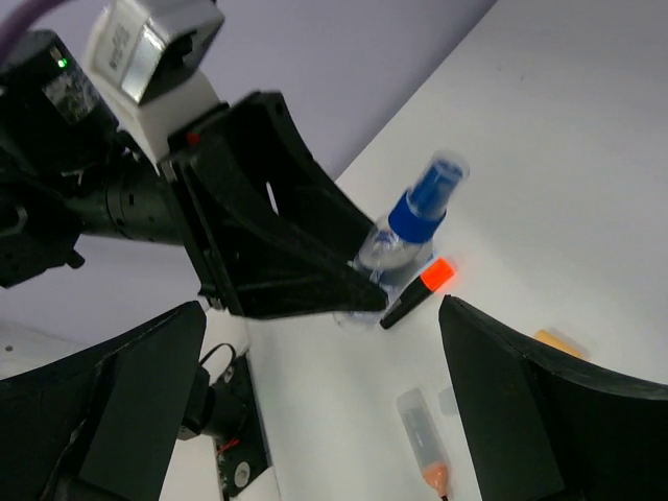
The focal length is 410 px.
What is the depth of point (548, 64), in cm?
51.6
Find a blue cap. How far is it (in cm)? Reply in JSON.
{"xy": [419, 214], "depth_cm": 18.3}
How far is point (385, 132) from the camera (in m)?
0.699
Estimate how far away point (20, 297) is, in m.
0.704
